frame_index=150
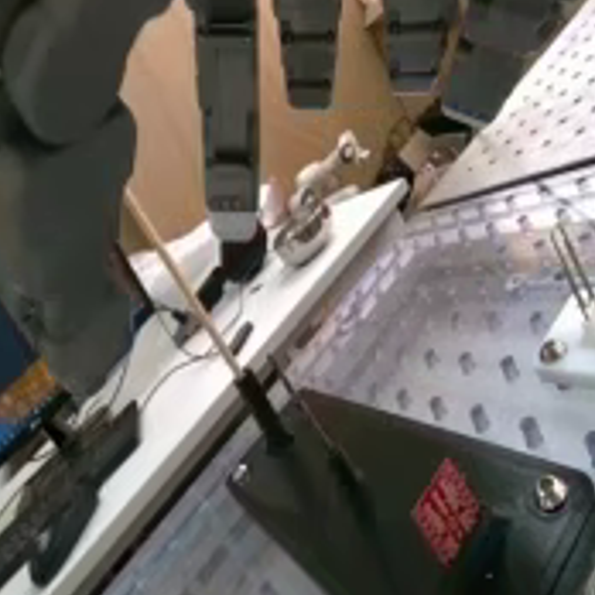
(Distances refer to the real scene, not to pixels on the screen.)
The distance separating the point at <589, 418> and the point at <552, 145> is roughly 0.226 m.
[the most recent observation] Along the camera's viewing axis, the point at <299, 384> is 0.344 m out.
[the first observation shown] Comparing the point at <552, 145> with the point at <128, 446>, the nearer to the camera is the point at <552, 145>.
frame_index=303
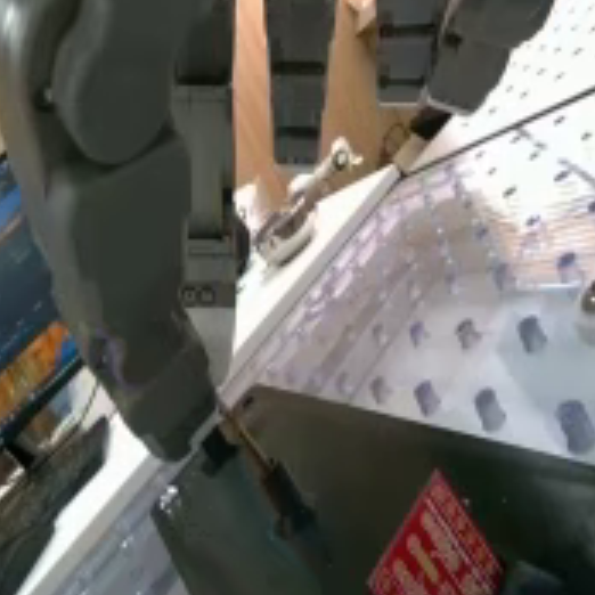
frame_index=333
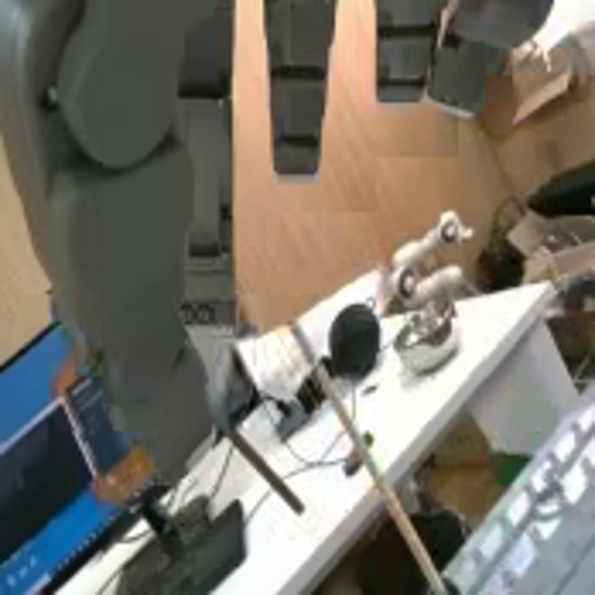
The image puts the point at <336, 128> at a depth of 2.806 m.
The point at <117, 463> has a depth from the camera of 0.863 m.
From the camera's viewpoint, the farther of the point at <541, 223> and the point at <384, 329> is the point at <541, 223>.
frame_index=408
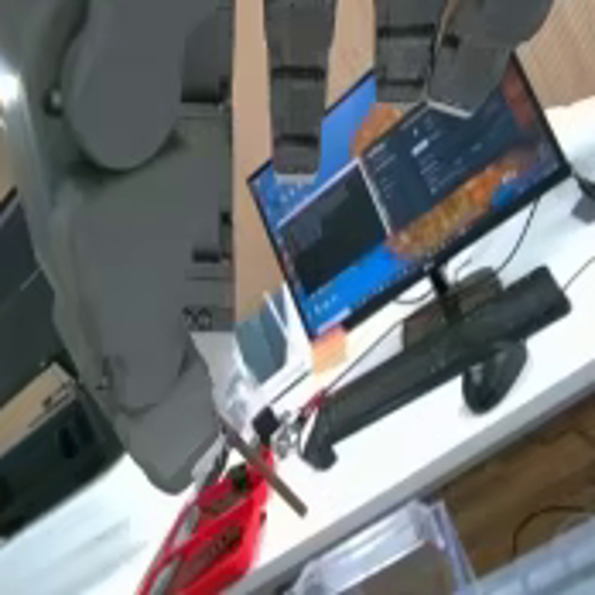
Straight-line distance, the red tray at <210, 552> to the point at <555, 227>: 0.799 m.
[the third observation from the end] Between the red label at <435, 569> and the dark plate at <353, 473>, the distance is 0.057 m.
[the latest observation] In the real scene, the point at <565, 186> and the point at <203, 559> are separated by 0.902 m, point to point.
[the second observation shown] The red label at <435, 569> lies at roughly 0.081 m from the camera.
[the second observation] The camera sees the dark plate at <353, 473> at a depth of 0.137 m.
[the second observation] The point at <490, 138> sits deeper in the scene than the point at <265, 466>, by 0.161 m.
